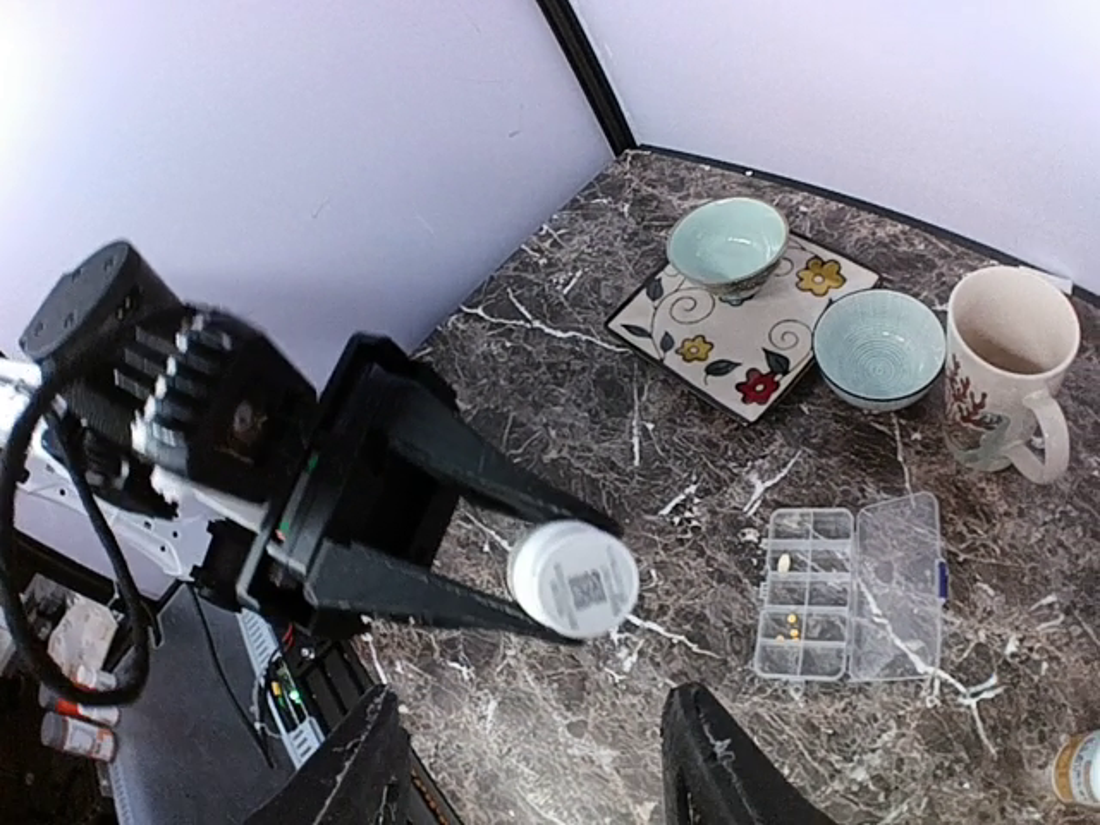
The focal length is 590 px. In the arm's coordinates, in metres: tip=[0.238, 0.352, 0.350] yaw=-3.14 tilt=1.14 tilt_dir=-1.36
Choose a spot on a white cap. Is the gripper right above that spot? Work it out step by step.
White cap: at (571, 571)
Where the gripper would land: (745, 761)
Gap right in the picture: about -0.001 m
Gap up in the picture: about 0.035 m
Picture right, in the arm's axes = (cos(yaw), sin(yaw)) = (cos(-3.14), sin(-3.14)) = (-1.000, -0.002)
Picture up, in the arm's axes = (-sin(yaw), cos(yaw)) = (0.002, -1.000)
Move = gap right * picture right + gap up * picture up = -0.001 * (-1.000, -0.002) + 0.035 * (0.002, -1.000) = (0.001, -0.035) m
Target = tip + move = (0.238, 0.352) + (0.001, -0.035) = (0.239, 0.317) m
Distance to move = sqrt(0.001^2 + (-0.035)^2) = 0.035 m
Lined up (within 0.02 m)? 0.035 >= 0.02, so no
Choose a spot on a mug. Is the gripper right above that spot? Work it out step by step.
Mug: at (1014, 327)
Where the gripper would land: (745, 761)
Gap right in the picture: about 0.256 m
Gap up in the picture: about 0.221 m
Picture right, in the arm's axes = (cos(yaw), sin(yaw)) = (cos(-3.14), sin(-3.14)) = (-1.000, -0.002)
Picture up, in the arm's axes = (-sin(yaw), cos(yaw)) = (0.002, -1.000)
Move = gap right * picture right + gap up * picture up = 0.256 * (-1.000, -0.002) + 0.221 * (0.002, -1.000) = (-0.256, -0.222) m
Target = tip + move = (0.238, 0.352) + (-0.256, -0.222) = (-0.018, 0.130) m
Distance to move = sqrt((-0.256)^2 + (-0.222)^2) = 0.339 m
Lined up (within 0.02 m)? 0.339 >= 0.02, so no
